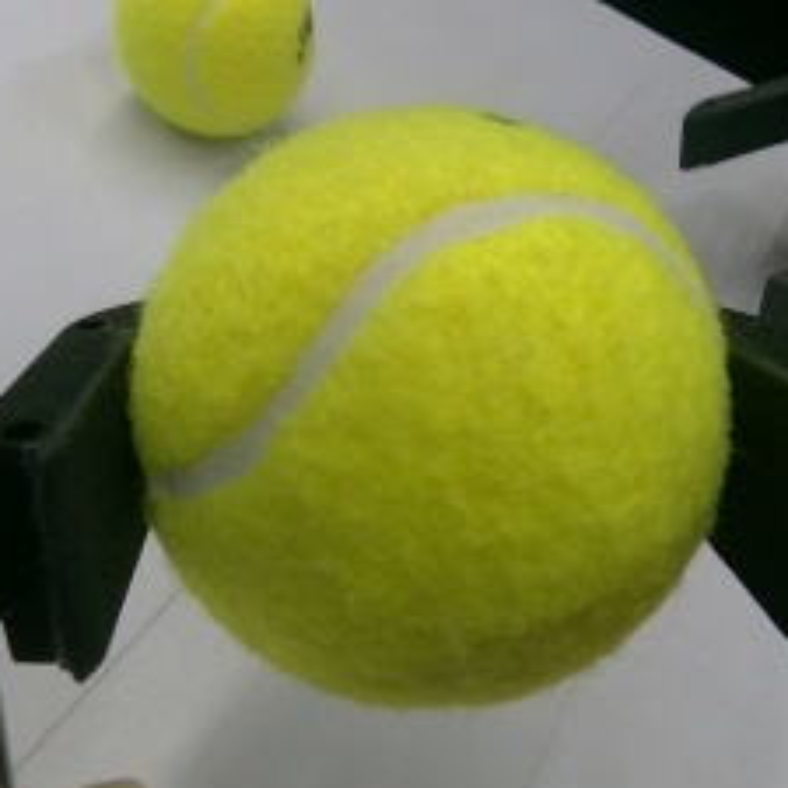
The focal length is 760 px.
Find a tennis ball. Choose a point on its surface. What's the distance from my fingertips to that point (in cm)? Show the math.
Where the fingertips would meet: at (401, 387), depth ≈ 10.8 cm
Tennis ball: at (432, 379), depth ≈ 6.7 cm
Forward = object depth - fingertip depth = 6.7 - 10.8 = -4.1 cm
Right of the fingertips ≈ 0.1 cm
Down from the fingertips ≈ 0.1 cm
Straight-line distance = √(forward² + right² + down²) = √((-4.1)² + 0.1² + 0.1²) = 4.1 cm
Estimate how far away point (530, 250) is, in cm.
6.8
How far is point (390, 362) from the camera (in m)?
0.07
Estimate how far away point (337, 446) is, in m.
0.07
